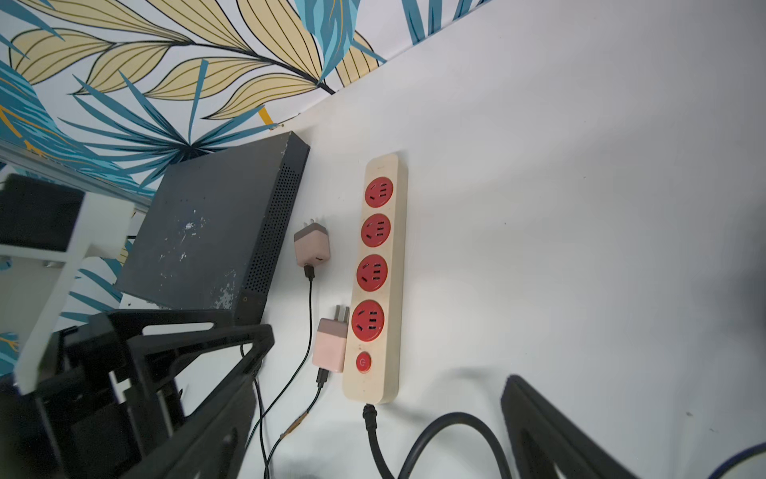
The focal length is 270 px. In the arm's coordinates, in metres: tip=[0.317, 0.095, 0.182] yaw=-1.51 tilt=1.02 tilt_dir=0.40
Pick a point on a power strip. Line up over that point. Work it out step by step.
Power strip: at (371, 365)
Where the gripper would land: (474, 385)
Error right in the picture ≈ -0.085 m
Error up in the picture ≈ 0.015 m
Picture right, in the arm's axes = (cos(yaw), sin(yaw)) = (cos(-1.51), sin(-1.51)) = (0.061, -0.998)
Picture up, in the arm's axes = (-sin(yaw), cos(yaw)) = (0.998, 0.061)
Move = error right * picture right + error up * picture up = -0.085 * (0.061, -0.998) + 0.015 * (0.998, 0.061) = (0.010, 0.086) m
Target = tip + move = (0.317, 0.095) + (0.010, 0.086) = (0.327, 0.181) m
Length of the move = sqrt(0.010^2 + 0.086^2) = 0.087 m
Lined up before the move (within 0.02 m)? 0.087 >= 0.02, so no
